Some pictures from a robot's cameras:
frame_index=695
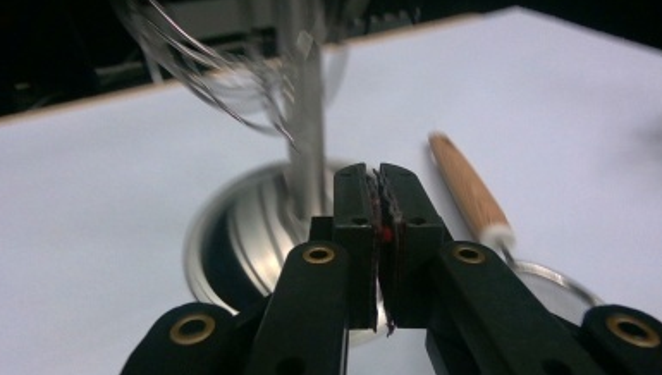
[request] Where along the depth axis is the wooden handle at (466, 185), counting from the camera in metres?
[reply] 0.233 metres
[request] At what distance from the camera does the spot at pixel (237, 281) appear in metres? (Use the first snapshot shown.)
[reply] 0.199 metres
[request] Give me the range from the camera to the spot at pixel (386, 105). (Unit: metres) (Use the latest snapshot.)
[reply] 0.350 metres
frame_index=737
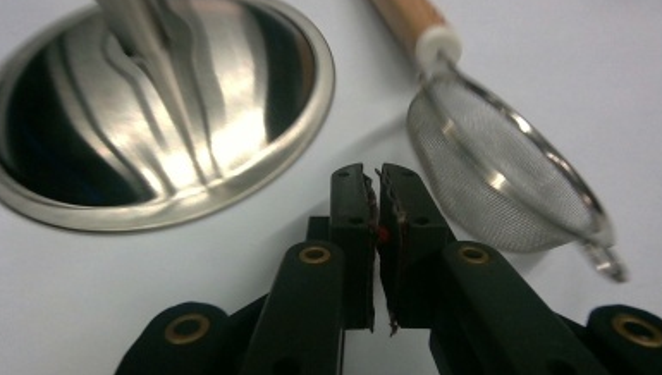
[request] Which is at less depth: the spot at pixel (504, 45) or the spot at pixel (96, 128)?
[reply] The spot at pixel (96, 128)
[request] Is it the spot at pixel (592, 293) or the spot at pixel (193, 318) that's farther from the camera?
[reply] The spot at pixel (592, 293)
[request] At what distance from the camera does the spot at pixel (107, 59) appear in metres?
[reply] 0.162 metres
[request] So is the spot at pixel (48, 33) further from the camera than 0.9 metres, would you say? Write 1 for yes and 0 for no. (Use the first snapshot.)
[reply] 1
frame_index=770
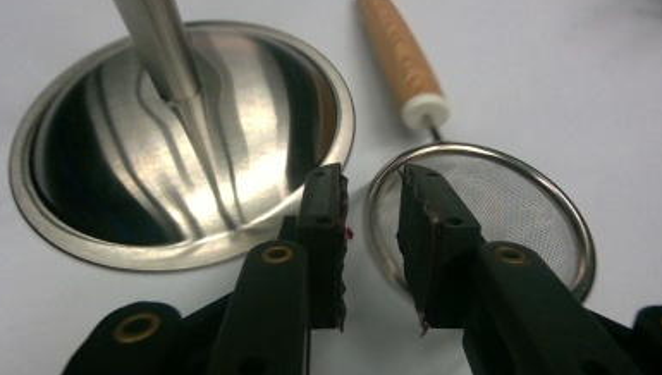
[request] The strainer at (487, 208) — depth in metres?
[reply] 0.151 metres
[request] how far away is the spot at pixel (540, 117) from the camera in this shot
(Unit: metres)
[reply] 0.179 metres
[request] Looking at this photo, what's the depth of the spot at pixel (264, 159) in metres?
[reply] 0.157 metres
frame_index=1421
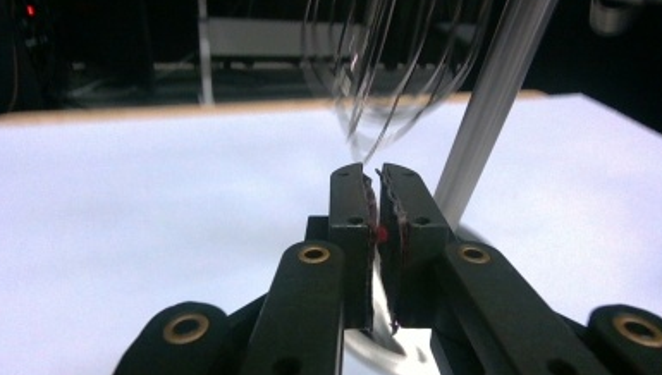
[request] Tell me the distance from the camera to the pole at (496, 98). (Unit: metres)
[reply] 0.169 metres
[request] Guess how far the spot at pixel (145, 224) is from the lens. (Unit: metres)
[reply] 0.260 metres
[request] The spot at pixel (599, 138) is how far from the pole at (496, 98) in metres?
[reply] 0.424 metres
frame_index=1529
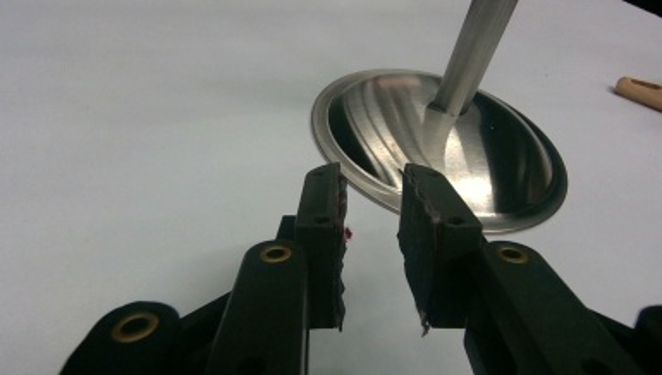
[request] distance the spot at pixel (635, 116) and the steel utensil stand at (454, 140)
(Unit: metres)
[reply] 0.181 metres
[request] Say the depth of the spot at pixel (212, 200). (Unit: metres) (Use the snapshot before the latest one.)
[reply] 0.288 metres
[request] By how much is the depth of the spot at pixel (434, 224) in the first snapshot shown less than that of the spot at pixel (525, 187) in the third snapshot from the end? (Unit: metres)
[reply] 0.081 metres
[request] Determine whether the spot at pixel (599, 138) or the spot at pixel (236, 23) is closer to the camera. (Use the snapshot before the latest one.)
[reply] The spot at pixel (599, 138)
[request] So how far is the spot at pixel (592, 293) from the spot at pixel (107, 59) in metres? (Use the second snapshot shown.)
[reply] 0.203 metres
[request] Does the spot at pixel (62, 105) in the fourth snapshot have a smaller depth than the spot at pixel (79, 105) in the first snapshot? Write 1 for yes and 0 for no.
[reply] 0
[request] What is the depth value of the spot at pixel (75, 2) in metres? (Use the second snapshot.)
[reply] 0.199 metres
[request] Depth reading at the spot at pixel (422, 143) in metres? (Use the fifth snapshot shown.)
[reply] 0.199 metres
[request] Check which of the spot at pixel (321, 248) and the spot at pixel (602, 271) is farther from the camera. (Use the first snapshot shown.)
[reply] The spot at pixel (602, 271)
